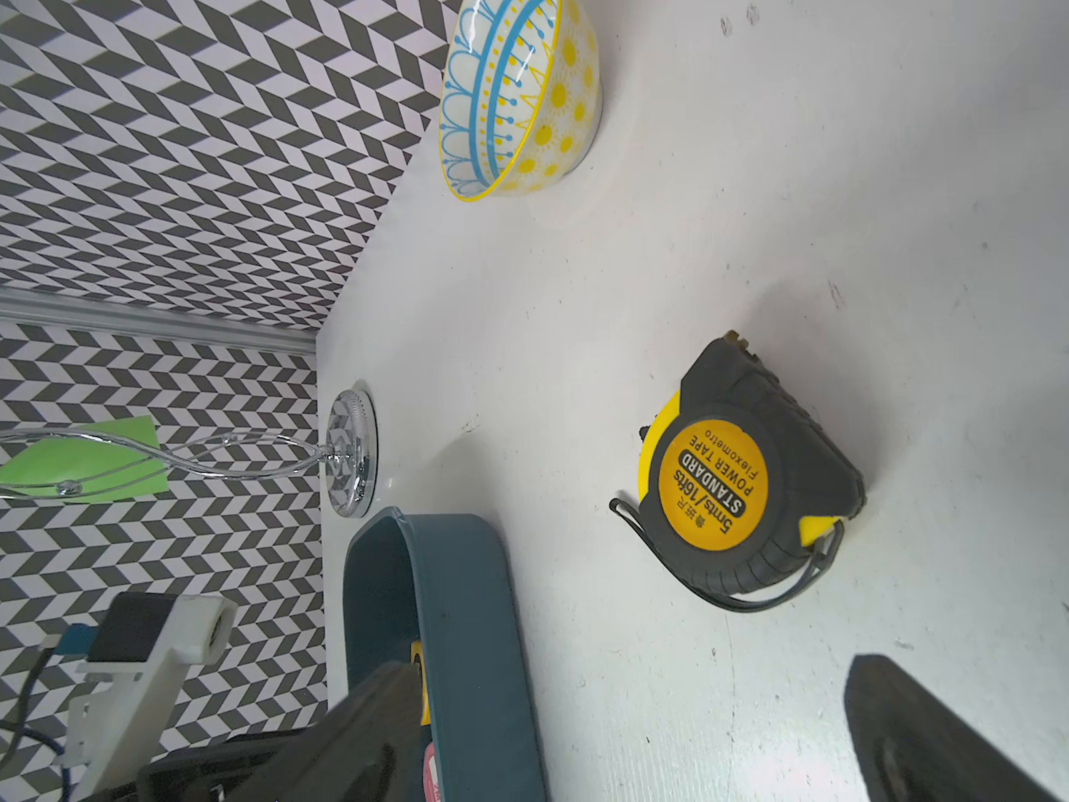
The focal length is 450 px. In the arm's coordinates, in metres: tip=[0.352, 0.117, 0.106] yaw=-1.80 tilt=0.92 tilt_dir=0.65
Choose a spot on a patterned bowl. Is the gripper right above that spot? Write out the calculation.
Patterned bowl: at (524, 87)
Going straight down, the gripper lands at: (753, 601)
Error right in the image: about -0.146 m
Error up in the image: about 0.247 m
Image right, in the arm's axes = (cos(yaw), sin(yaw)) = (cos(-1.80), sin(-1.80)) = (-0.227, -0.974)
Image up, in the arm's axes = (-sin(yaw), cos(yaw)) = (0.974, -0.227)
Move = error right * image right + error up * image up = -0.146 * (-0.227, -0.974) + 0.247 * (0.974, -0.227) = (0.274, 0.086) m
Target = tip + move = (0.352, 0.117) + (0.274, 0.086) = (0.626, 0.203) m
Length of the move = sqrt(0.274^2 + 0.086^2) = 0.287 m
Lined up (within 0.02 m)? 0.287 >= 0.02, so no
